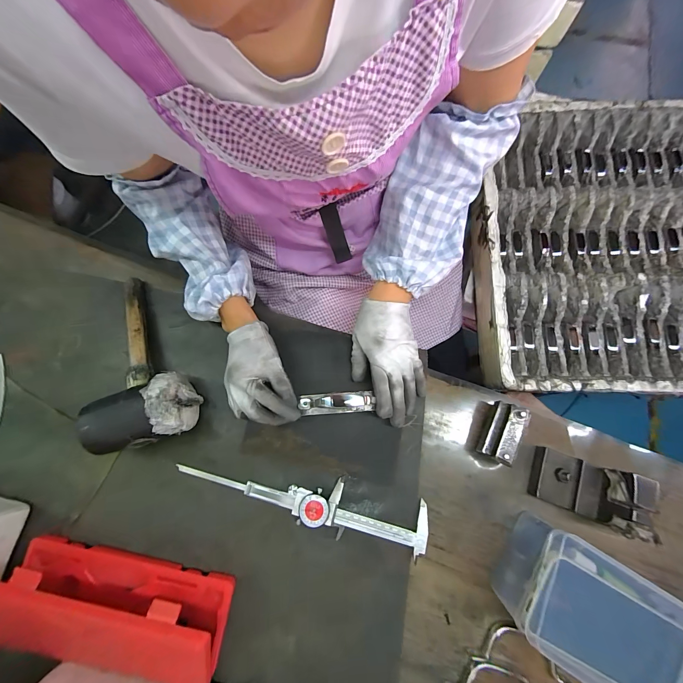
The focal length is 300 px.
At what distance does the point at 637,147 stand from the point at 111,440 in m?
1.019

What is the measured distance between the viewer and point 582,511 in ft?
1.166

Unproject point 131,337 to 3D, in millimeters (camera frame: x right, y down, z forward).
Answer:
(-285, -6, 406)

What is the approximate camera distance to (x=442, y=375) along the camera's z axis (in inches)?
17.10

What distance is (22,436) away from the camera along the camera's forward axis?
1.322ft

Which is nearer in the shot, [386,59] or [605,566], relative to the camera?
[386,59]

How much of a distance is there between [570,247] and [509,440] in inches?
16.48

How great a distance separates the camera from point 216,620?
0.343 m

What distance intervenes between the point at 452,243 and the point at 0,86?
431mm

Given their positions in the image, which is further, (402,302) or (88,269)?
(88,269)

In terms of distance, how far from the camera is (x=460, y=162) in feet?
1.130

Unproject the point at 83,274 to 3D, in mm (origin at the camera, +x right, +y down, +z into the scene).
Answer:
(-400, -105, 462)

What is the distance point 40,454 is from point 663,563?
0.804m

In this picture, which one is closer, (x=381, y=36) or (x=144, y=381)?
(x=381, y=36)

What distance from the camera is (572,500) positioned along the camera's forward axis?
1.180 ft

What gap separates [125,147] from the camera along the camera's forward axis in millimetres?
254

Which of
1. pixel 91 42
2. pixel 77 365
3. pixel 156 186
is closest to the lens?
pixel 91 42

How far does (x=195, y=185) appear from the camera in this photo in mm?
383

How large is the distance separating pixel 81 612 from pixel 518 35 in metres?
0.656

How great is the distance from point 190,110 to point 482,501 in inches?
19.34

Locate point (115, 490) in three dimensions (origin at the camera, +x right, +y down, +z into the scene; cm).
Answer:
(-30.0, 19.8, 39.6)

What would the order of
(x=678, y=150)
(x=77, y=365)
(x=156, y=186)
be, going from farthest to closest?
1. (x=678, y=150)
2. (x=77, y=365)
3. (x=156, y=186)

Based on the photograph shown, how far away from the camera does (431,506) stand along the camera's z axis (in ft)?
1.259
